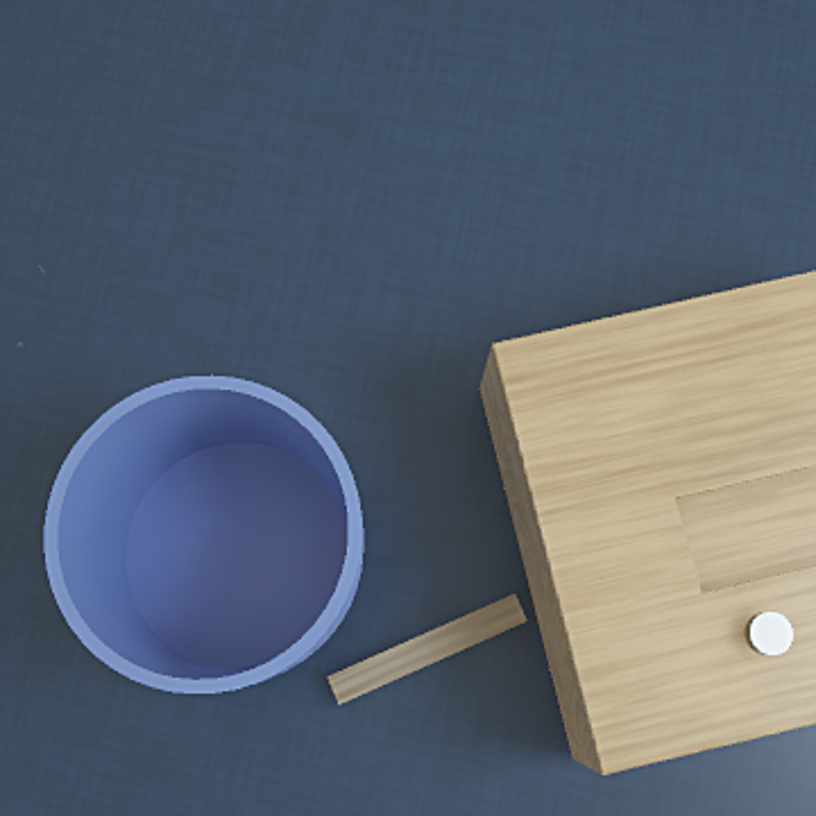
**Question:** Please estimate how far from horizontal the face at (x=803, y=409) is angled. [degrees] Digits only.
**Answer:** 0

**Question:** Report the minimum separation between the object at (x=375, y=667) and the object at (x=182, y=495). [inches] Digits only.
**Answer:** 0.4

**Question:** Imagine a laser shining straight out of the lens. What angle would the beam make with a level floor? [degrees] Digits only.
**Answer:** 78

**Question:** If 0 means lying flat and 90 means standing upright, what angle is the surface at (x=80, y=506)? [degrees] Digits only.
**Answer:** 89

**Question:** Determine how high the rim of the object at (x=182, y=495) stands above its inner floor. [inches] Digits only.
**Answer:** 3.1

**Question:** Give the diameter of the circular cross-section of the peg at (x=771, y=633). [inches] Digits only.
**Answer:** 0.5

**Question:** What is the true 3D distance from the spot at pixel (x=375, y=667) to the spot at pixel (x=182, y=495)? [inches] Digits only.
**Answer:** 3.6

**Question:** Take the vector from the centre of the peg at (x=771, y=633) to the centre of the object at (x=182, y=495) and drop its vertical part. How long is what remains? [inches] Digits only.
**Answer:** 6.7

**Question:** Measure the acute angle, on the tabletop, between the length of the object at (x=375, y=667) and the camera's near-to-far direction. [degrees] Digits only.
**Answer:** 65

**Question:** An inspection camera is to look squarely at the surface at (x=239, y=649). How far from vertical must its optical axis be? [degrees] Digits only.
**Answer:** 0

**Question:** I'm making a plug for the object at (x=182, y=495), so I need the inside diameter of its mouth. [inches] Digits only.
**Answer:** 3.3

